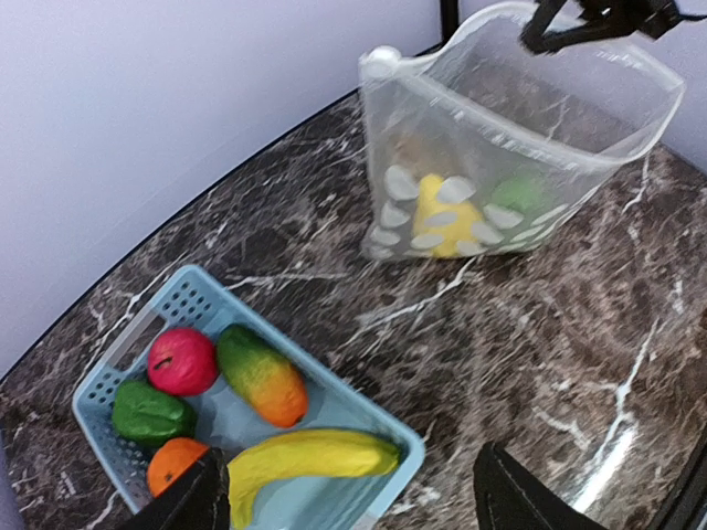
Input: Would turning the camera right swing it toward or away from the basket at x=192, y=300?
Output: Away from
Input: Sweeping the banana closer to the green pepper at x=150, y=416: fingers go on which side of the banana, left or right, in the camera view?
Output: Right
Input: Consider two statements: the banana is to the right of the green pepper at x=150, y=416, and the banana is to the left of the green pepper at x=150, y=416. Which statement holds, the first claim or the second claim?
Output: The first claim
